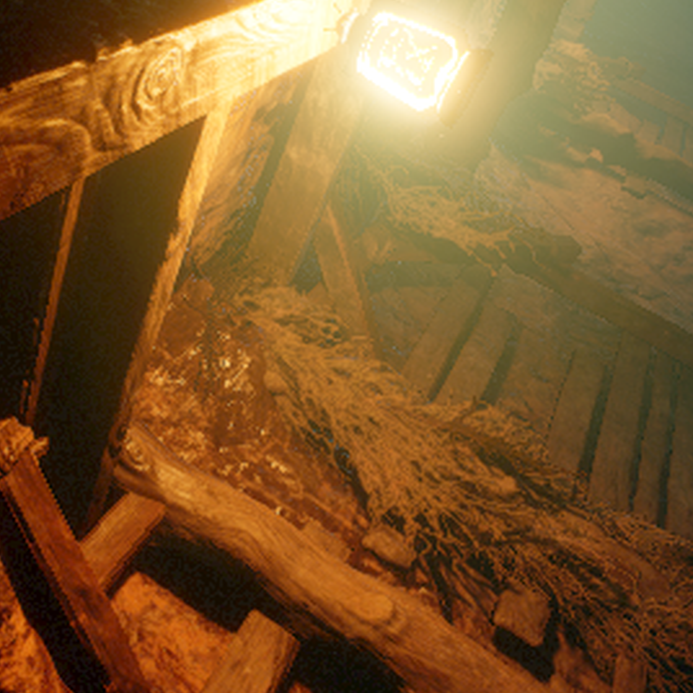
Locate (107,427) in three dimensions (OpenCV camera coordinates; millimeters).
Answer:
(-866, 289, 2907)

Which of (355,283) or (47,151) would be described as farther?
(355,283)

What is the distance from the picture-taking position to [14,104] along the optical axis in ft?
4.11

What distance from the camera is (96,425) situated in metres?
2.92

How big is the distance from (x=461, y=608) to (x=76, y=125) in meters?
3.40

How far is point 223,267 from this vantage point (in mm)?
4375

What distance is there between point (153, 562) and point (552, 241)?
391 cm

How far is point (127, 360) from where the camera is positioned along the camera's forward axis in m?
2.71

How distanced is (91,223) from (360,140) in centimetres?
296

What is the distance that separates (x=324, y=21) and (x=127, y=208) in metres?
0.80

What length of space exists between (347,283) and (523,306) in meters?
2.44

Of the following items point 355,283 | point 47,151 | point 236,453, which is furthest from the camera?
point 355,283

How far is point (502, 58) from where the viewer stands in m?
5.85

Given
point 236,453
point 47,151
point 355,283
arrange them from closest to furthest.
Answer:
point 47,151
point 236,453
point 355,283

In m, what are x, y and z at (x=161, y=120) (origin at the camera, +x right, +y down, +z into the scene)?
(-0.41, -0.50, 1.77)

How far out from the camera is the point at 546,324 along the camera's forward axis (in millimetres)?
6727

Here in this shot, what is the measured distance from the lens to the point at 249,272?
429 cm

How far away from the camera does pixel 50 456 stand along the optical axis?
10.2 ft

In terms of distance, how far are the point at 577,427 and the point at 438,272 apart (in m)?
1.96

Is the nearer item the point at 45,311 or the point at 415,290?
the point at 45,311

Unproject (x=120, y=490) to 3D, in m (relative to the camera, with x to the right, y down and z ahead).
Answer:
(-0.96, 0.60, 3.41)

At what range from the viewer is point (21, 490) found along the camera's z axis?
255 centimetres
